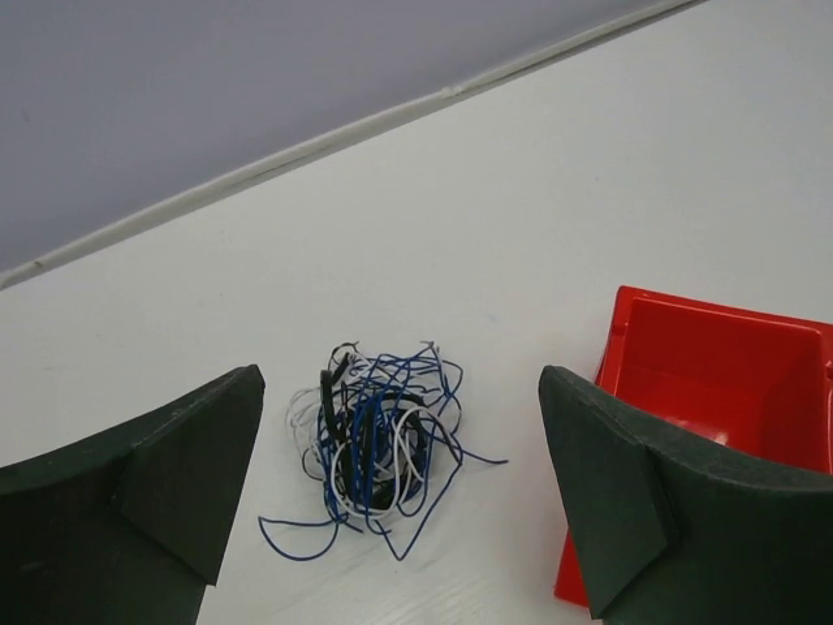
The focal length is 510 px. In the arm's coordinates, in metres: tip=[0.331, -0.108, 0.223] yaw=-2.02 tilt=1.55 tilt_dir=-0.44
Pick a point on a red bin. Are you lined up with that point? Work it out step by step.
Red bin: at (716, 378)
Where the gripper would land if lowered vertically: (461, 551)
Offset right in the image ≈ 0.178 m
Offset up in the image ≈ 0.097 m
Image right, in the arm's axes = (cos(yaw), sin(yaw)) = (cos(-2.02), sin(-2.02)) = (-0.434, -0.901)
Image up, in the arm's axes = (-sin(yaw), cos(yaw)) = (0.901, -0.434)
Move = offset right × image right + offset up × image up = 0.178 × (-0.434, -0.901) + 0.097 × (0.901, -0.434) = (0.010, -0.202) m
Goal = tip + move = (0.331, -0.108) + (0.010, -0.202) = (0.341, -0.310) m
Length of the move = √(0.010² + (-0.202)²) = 0.202 m
Lined up (within 0.02 m)? 0.202 ≥ 0.02, so no
